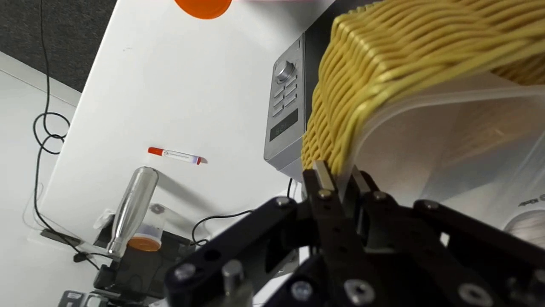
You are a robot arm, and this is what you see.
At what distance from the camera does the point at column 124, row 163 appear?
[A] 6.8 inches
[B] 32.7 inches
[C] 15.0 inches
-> [B] 32.7 inches
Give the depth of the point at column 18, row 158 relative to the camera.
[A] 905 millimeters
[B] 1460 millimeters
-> [B] 1460 millimeters
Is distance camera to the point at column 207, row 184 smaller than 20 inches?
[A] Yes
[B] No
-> [B] No
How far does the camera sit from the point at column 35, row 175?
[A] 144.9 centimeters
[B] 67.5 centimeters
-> [A] 144.9 centimeters
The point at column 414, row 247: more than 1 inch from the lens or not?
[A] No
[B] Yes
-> [B] Yes
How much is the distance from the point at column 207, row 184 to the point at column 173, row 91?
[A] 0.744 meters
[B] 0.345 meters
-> [B] 0.345 meters
